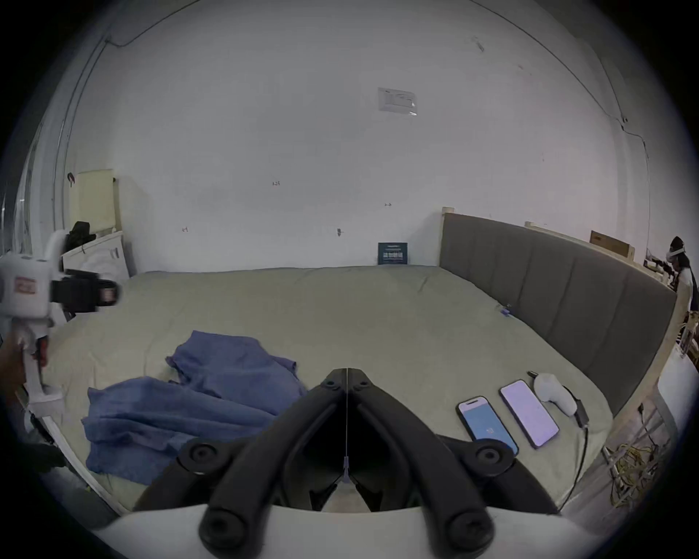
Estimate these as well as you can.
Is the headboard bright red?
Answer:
No, it's grey.
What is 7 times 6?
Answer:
42
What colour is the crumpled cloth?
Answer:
The crumpled cloth is blue.
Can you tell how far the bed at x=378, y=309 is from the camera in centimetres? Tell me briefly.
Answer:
The camera is separated from the bed at x=378, y=309 by 66.4 cm.
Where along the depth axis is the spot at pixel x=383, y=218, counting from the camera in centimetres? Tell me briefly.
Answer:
From the viewpoint of this photo, the spot at pixel x=383, y=218 is 111.2 cm away.
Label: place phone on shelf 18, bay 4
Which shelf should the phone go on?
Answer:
Shelf 18
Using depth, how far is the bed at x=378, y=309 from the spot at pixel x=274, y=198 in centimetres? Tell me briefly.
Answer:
The bed at x=378, y=309 and the spot at pixel x=274, y=198 sit about 81.0 cm from each other.
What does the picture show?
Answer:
A gripper reaches over a bed with a crumpled cloth and two phones on it, in front of a pale wall.
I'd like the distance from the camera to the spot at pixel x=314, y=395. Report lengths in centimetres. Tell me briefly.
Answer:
The estimated depth of the spot at pixel x=314, y=395 from the camera is 8.0 cm.
